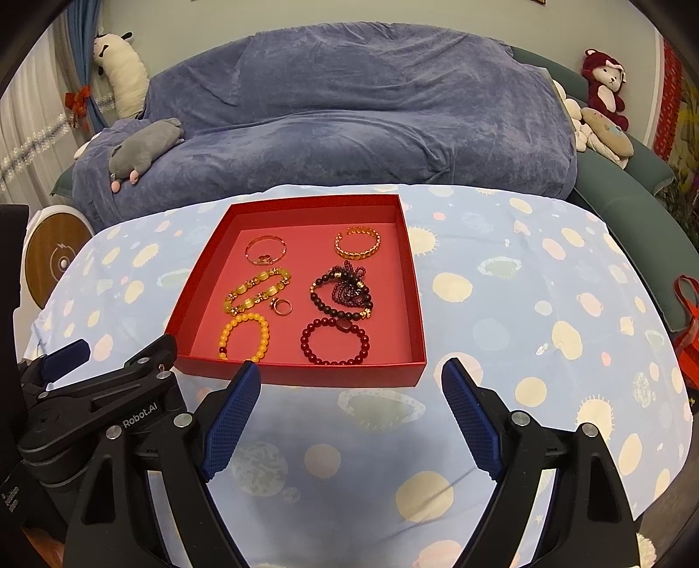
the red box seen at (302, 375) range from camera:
0.209 metres
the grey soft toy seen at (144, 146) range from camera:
0.770 metres
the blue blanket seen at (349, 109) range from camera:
0.972 metres
